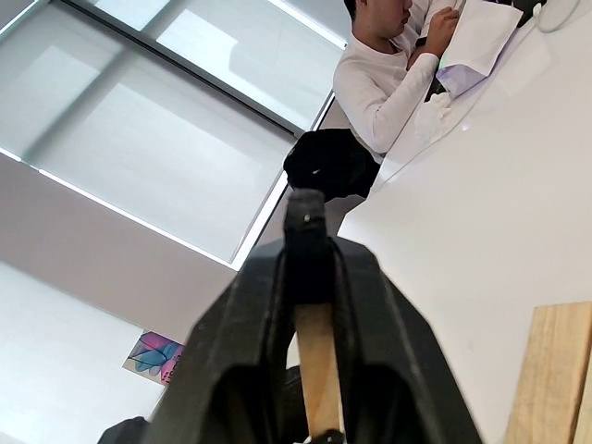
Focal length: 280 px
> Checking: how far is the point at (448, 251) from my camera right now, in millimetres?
345 millimetres
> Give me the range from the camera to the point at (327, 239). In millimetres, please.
88 millimetres
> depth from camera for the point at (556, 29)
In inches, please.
14.4 inches
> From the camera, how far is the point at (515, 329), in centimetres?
21.8 centimetres
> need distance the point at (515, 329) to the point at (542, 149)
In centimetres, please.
19.3 centimetres
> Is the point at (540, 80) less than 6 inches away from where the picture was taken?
nope
